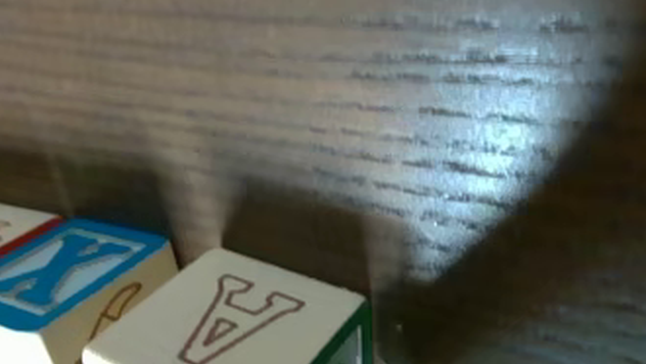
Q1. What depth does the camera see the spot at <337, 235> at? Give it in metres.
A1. around 0.095 metres

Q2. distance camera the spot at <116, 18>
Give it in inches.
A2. around 4.0 inches

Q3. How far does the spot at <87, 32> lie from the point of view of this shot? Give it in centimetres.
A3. around 10.7 centimetres

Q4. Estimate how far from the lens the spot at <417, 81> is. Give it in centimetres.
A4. around 7.7 centimetres

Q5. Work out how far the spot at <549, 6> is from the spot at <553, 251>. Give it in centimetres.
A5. around 3.0 centimetres

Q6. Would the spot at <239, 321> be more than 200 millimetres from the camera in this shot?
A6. no

